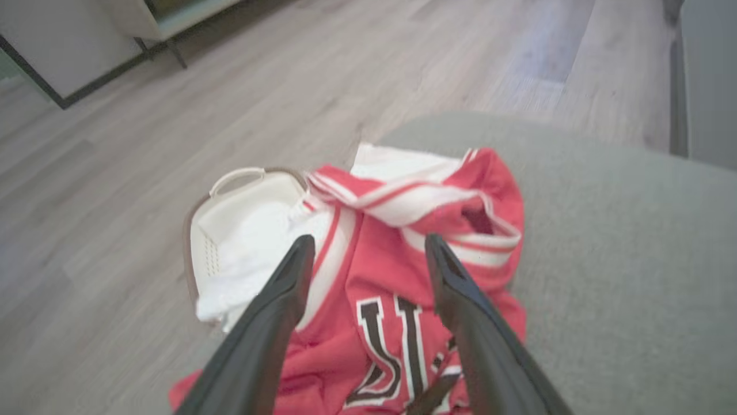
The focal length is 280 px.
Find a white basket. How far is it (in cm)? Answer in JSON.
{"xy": [221, 209], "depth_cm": 56.7}
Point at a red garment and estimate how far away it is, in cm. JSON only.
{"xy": [472, 200], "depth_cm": 14.4}
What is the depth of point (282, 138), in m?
0.902
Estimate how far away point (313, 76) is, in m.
1.099
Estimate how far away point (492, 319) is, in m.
0.066
